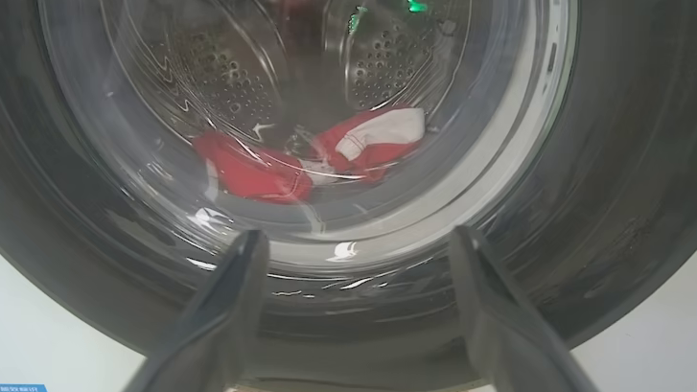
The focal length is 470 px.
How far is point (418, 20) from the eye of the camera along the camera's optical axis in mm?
354

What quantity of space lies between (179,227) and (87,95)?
0.116 meters

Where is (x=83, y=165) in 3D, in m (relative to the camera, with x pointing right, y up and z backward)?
(-0.186, 0.022, -0.327)

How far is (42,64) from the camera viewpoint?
0.297 meters

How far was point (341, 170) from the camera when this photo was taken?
1.318 feet

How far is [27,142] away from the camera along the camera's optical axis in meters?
0.300

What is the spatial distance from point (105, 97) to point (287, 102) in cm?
13.8

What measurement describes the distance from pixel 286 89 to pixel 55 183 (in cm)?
18.4

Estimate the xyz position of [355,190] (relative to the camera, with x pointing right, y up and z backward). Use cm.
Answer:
(0.6, 0.5, -39.4)

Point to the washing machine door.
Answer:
(666, 119)

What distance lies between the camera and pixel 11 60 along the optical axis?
0.922 ft

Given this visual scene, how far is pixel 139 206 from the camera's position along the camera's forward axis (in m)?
0.349

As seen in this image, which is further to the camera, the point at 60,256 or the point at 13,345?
the point at 13,345

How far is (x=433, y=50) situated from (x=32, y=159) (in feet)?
0.975

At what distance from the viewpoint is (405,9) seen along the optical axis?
1.151 ft

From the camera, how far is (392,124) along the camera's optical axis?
400 mm
